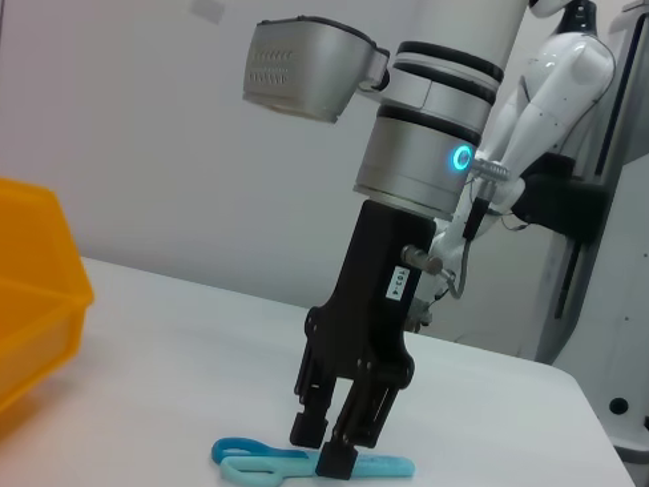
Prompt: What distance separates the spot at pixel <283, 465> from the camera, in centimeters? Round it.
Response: That's 44 cm.

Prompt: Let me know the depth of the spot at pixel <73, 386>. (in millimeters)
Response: About 504 mm from the camera.

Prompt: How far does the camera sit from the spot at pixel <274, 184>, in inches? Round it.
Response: Its depth is about 32 in.

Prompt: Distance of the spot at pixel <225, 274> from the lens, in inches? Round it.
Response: Roughly 32 in from the viewpoint.

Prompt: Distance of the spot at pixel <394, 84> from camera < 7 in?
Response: No

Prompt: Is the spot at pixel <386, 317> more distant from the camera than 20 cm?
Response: Yes

